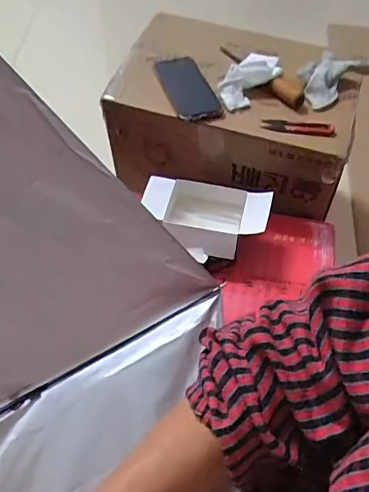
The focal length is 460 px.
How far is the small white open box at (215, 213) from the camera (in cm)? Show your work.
Endpoints: (141, 200), (269, 218)
Actual size: about 22.2 cm
Size in the image = sqrt((269 - 141)^2 + (218 - 200)^2) = 129 px
Depth = focal length * actual size / size in the image = 460 * 22.2 / 129 = 79.2 cm
